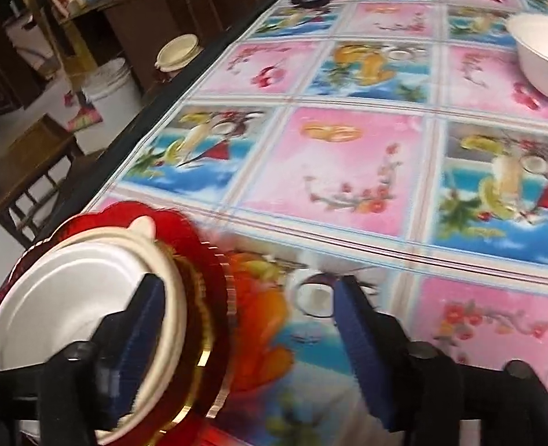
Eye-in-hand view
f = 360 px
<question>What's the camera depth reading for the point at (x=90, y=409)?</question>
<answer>Approx. 0.063 metres.</answer>
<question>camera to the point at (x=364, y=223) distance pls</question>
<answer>Approx. 0.238 metres.</answer>
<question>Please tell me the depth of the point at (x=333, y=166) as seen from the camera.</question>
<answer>Approx. 0.276 metres.</answer>
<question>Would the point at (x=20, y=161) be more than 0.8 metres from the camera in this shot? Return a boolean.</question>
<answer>True</answer>
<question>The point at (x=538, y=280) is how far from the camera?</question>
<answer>Approx. 0.175 metres.</answer>
